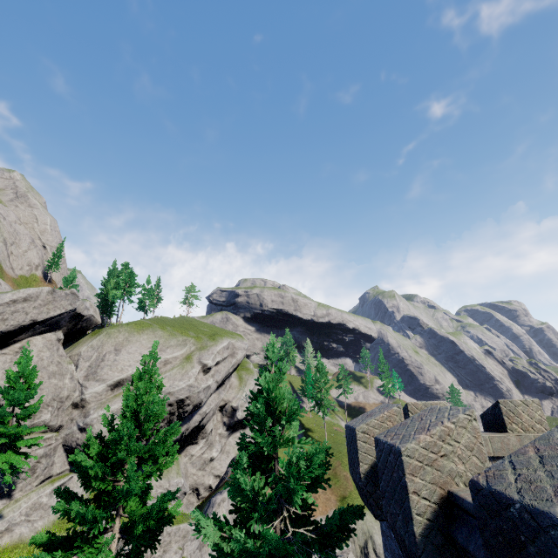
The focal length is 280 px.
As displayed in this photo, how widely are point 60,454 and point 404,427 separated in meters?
37.0

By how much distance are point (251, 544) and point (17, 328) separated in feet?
115

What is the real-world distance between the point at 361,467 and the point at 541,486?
5338mm

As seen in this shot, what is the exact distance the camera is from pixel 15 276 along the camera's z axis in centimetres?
4978

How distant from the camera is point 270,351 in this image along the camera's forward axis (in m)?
8.70

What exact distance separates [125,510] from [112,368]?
93.0 ft

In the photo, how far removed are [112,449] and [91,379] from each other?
1093 inches

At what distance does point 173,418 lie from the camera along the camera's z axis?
34156mm

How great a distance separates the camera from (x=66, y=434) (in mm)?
28812

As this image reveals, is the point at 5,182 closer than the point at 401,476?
No

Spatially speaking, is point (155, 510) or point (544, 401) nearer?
point (155, 510)

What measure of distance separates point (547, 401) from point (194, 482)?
96251 millimetres

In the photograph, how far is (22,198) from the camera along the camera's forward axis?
67.8 meters

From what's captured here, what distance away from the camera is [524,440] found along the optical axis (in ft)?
27.7

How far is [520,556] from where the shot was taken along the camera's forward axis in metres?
1.94

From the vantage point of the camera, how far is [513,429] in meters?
8.89

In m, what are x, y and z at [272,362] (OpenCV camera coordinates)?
(-0.20, 2.60, 8.71)

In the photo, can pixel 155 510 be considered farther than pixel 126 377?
No

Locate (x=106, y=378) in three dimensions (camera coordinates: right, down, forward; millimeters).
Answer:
(-20097, 11651, 32562)

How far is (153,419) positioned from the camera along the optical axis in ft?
35.1

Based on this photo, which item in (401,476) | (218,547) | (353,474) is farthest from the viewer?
(353,474)

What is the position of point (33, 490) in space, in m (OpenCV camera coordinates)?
(-22.42, 19.31, 25.48)

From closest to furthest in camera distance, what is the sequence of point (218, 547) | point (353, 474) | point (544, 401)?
point (218, 547) → point (353, 474) → point (544, 401)
